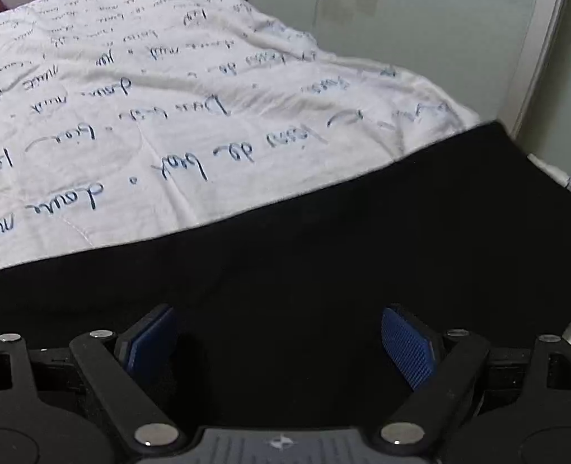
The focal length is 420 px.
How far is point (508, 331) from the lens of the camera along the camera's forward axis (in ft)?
0.558

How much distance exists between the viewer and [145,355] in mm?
105

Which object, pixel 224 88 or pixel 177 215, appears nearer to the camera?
pixel 177 215

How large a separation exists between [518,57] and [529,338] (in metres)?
0.447

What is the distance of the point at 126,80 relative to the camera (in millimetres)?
314

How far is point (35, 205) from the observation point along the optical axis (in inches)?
8.14

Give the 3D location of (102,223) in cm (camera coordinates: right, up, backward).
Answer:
(-9.5, 0.4, -20.3)

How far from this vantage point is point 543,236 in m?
0.214

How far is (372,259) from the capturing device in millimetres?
195

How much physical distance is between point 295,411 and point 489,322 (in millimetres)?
99

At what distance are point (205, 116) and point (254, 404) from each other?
0.667 ft

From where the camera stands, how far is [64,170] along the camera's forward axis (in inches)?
9.07

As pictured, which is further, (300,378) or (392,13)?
(392,13)

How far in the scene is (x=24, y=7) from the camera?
1.727 feet

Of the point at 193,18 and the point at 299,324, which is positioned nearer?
the point at 299,324

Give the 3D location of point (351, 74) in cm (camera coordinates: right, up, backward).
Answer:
(5.8, 13.6, -34.1)

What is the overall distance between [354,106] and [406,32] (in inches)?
15.29
